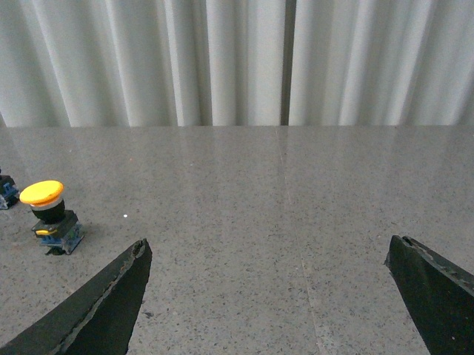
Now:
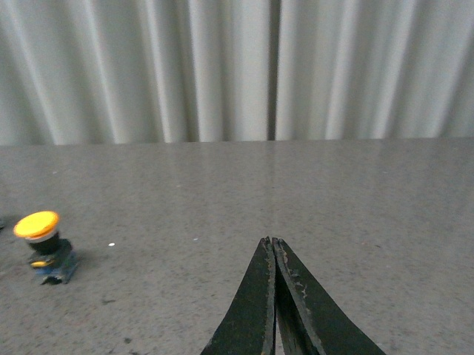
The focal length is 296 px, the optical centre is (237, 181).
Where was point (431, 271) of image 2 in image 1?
[448, 248]
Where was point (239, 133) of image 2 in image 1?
[252, 118]
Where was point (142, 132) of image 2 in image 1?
[155, 116]
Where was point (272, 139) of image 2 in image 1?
[285, 124]
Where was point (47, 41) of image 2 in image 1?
[64, 23]
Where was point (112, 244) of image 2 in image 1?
[125, 215]
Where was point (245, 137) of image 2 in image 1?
[258, 122]
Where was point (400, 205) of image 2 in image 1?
[416, 187]
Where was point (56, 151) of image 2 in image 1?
[72, 132]
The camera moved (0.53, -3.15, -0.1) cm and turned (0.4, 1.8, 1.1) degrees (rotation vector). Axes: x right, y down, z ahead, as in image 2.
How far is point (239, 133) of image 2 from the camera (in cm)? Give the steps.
In image 1: (252, 118)
Lens distortion: small
Corrected for the turn = (252, 118) rotated by (-0.4, -1.8, -1.1) degrees = (241, 120)
Shift in y = 120 - 133 = -13 px
Pixels from centre = 120 - 181 = -61 px
Depth = (focal length * move down - pixels from centre * move ahead) / shift = (296 * (-3.15) - (-61) * (-0.1)) / (-13) = (-932.4 - 6.1) / (-13) = -938.5 / (-13) = 72.2 cm
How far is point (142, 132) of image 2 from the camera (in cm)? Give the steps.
In image 1: (155, 116)
Lens distortion: small
Corrected for the turn = (155, 116) rotated by (-0.4, -1.8, -1.1) degrees = (144, 119)
Shift in y = 119 - 132 = -13 px
Pixels from centre = 119 - 181 = -62 px
Depth = (focal length * move down - pixels from centre * move ahead) / shift = (296 * (-3.15) - (-62) * (-0.1)) / (-13) = (-932.4 - 6.2) / (-13) = -938.6 / (-13) = 72.2 cm
